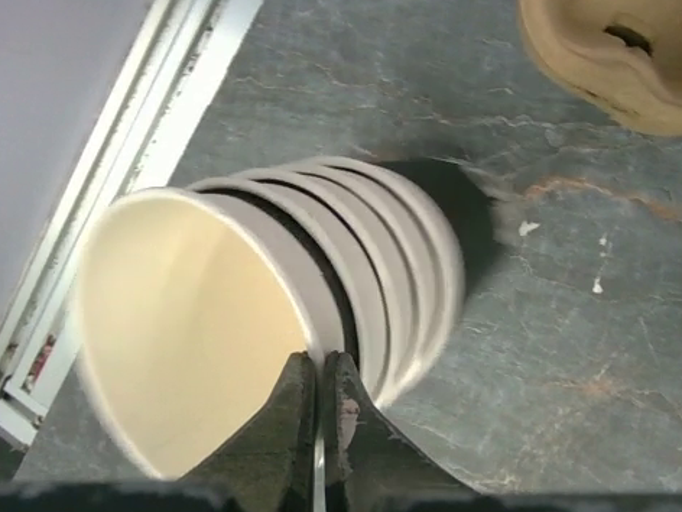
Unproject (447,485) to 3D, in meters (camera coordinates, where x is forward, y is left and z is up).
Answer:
(0.075, -0.013, -0.028)

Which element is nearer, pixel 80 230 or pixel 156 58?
pixel 156 58

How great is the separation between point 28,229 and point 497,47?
33.2cm

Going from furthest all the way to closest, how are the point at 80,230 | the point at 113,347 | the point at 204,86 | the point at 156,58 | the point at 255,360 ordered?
1. the point at 80,230
2. the point at 156,58
3. the point at 204,86
4. the point at 255,360
5. the point at 113,347

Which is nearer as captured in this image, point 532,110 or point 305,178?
point 305,178

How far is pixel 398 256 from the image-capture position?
0.188m

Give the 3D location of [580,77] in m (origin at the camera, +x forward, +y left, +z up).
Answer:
(0.239, -0.089, 0.067)

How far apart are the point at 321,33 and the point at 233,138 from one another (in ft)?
0.245

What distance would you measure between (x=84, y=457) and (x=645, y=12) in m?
0.419

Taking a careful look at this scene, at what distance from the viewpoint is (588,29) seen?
0.264 m

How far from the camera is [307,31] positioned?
0.338 meters

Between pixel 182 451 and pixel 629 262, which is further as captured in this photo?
pixel 629 262

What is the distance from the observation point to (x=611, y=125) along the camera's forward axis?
0.313 metres

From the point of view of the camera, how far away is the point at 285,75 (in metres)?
0.345

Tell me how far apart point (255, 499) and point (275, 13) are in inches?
12.36

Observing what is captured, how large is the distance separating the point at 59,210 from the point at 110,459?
0.178 metres

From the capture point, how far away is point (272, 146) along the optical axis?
353 mm

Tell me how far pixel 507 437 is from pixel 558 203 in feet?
0.440

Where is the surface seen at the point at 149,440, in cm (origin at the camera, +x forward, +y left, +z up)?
(17.5, 5.5, -5.3)

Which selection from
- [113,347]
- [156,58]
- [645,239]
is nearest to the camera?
[113,347]

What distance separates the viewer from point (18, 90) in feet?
1.130

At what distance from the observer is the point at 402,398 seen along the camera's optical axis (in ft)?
1.186

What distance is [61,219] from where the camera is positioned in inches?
17.39
